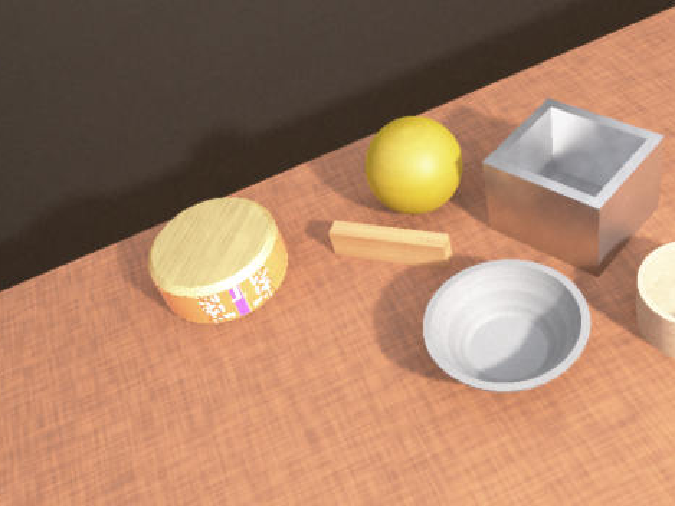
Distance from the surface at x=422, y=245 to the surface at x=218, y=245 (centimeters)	12.7
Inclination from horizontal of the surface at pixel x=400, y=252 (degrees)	90
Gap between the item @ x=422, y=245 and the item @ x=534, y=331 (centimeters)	3.3
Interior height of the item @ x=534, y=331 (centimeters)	2.4
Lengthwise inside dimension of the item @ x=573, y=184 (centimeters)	6.3
